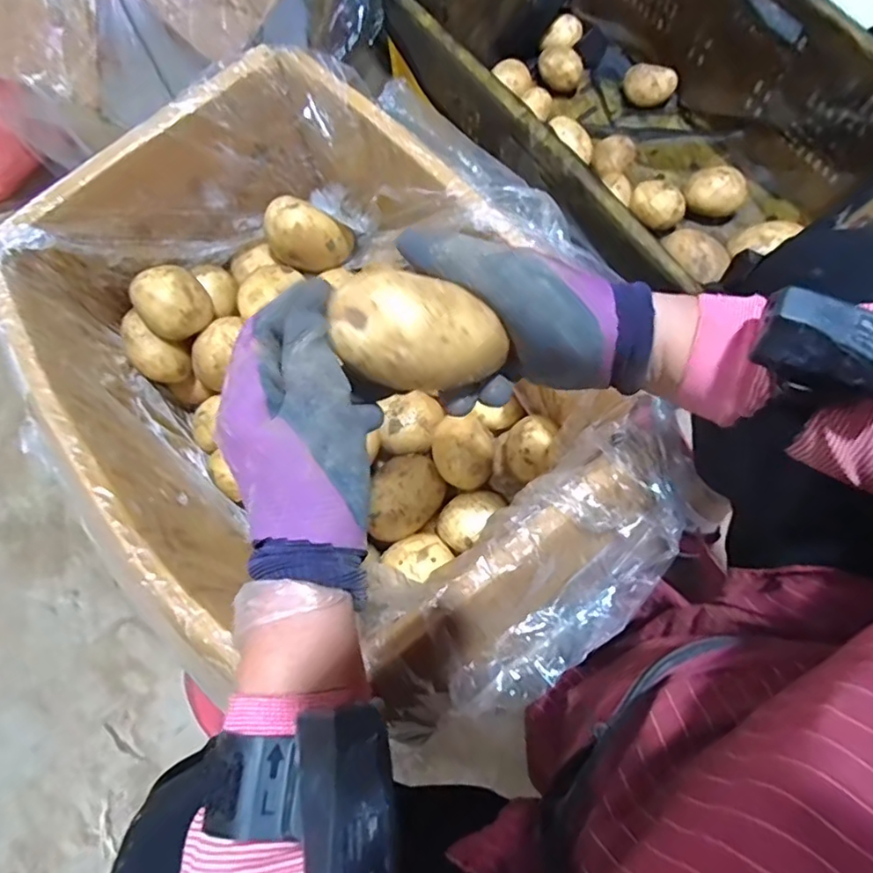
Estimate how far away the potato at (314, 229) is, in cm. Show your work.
Endpoints: (264, 212), (345, 261)
True size ≈ 10.2 cm
Size in the image = sqrt((345 - 264)^2 + (261 - 212)^2) = 95 px
Focal length ≈ 580 px
Distance = focal length * true size / size in the image = 580 * 10.2 / 95 = 62.3 cm
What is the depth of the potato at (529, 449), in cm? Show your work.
Endpoints: (527, 415), (527, 483)
True size ≈ 6.9 cm
Size in the image = 483 - 415 = 68 px
Distance = focal length * true size / size in the image = 580 * 6.9 / 68 = 58.9 cm
